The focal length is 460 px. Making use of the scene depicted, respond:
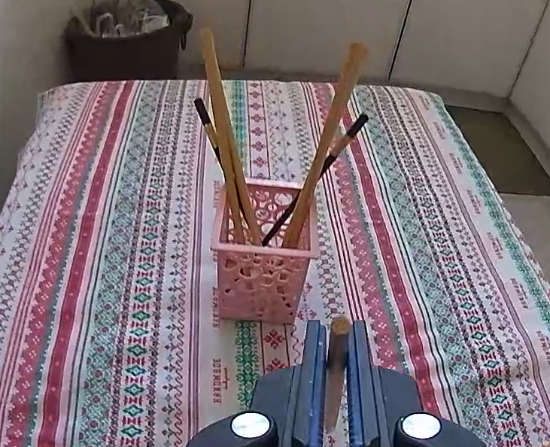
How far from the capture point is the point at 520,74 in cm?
119.8

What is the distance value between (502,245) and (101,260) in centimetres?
43.4

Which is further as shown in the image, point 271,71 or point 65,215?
point 271,71

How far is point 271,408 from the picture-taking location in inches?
3.56

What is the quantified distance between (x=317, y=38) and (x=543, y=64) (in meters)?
0.63

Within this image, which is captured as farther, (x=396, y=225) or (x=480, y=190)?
(x=480, y=190)

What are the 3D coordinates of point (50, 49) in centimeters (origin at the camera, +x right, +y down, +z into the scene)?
(-45.1, -33.5, 79.4)

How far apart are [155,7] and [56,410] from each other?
91.1cm

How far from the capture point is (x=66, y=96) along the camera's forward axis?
0.59 m

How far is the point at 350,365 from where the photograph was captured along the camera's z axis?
103 millimetres

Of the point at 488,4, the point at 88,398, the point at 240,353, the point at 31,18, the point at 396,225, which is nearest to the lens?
the point at 88,398

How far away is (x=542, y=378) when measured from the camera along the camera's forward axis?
1.204 ft

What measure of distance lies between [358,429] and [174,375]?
1.000 ft

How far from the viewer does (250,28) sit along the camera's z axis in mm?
1095

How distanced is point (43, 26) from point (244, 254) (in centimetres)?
69.7

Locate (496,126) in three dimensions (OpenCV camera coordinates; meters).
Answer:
(0.671, -0.299, 1.283)

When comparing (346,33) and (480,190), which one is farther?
(346,33)

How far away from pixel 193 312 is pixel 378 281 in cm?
17.9

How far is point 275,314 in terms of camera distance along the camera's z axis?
394 mm

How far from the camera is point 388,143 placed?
1.963 ft

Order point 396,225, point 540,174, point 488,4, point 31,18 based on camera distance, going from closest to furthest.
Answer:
1. point 396,225
2. point 31,18
3. point 488,4
4. point 540,174

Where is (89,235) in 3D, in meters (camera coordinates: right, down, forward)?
(-0.187, 0.012, 0.442)

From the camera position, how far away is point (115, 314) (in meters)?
0.39
